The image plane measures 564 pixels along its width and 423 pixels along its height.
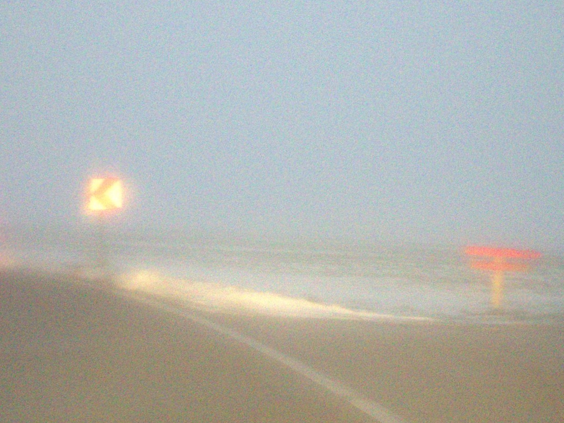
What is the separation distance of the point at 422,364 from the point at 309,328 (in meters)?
4.53

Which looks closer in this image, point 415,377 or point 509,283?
point 415,377

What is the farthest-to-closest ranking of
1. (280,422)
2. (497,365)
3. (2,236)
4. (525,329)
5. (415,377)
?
(2,236) > (525,329) > (497,365) > (415,377) > (280,422)

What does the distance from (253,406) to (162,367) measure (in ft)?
9.02

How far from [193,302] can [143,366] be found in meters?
6.01

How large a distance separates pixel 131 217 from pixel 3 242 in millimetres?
3507

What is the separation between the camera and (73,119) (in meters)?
25.0

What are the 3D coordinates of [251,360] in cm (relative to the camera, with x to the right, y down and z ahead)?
(-27, 133, 1388)

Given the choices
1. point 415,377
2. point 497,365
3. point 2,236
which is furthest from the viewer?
point 2,236

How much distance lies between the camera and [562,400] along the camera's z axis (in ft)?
37.5

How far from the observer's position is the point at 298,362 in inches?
530

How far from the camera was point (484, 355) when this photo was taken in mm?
14142

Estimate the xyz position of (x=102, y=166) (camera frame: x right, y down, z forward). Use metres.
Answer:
(-2.89, -0.72, 25.03)

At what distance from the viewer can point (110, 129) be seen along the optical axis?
82.1ft

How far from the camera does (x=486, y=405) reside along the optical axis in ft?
36.2

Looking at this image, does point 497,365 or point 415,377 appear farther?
point 497,365

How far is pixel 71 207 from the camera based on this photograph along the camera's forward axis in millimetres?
25107

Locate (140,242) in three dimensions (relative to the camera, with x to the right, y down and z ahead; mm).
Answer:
(-2278, 497, 25072)

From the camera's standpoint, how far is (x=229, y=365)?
44.4 ft

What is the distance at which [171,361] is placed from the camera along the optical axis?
13.7 m

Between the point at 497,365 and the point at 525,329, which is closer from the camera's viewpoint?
the point at 497,365

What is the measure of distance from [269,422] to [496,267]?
1221cm

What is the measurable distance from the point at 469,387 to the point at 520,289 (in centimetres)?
1025
